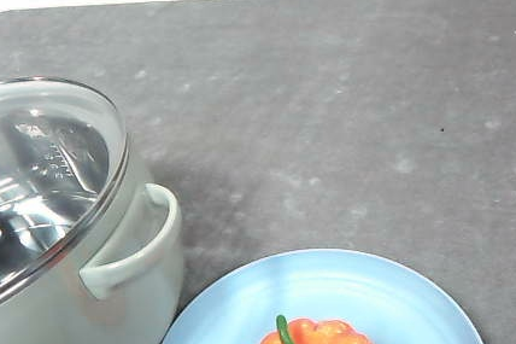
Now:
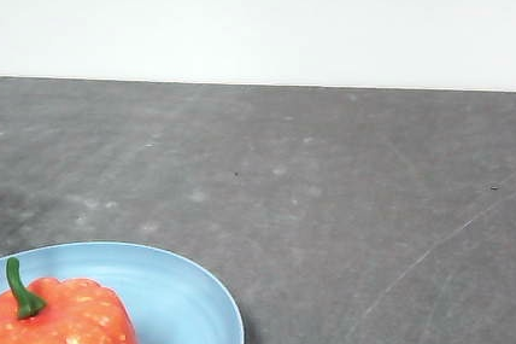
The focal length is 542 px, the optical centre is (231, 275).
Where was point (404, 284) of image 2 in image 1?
out of view
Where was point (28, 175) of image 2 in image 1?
[225, 143]
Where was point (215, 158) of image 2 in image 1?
[415, 108]
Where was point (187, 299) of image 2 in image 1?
[418, 313]
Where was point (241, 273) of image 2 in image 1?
[466, 273]
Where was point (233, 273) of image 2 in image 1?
[457, 273]
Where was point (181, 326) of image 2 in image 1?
[415, 343]
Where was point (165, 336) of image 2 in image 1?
out of view
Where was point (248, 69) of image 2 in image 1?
out of view
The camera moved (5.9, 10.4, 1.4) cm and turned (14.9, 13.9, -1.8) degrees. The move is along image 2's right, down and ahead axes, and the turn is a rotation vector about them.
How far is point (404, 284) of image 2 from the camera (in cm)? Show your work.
Same point in image 1: out of view, so can't triangulate
Depth by eye ≈ 35.9 cm
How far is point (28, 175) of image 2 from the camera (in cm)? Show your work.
Same point in image 1: (225, 143)
Lens distortion: small
Without the rotation = (225, 143) rotated by (-14.9, -13.9, 1.8) degrees = (94, 283)
Parallax in y = 283 − 175 = 108 px
Pixels from centre = 283 − 275 = 8 px
Depth = (focal length × move down − pixels from centre × move ahead) ÷ parallax = (542 × 10.4 − 8 × 1.4) ÷ 108 = (5636.8 − 11.2) ÷ 108 = 5625.6 ÷ 108 = 52.1 cm
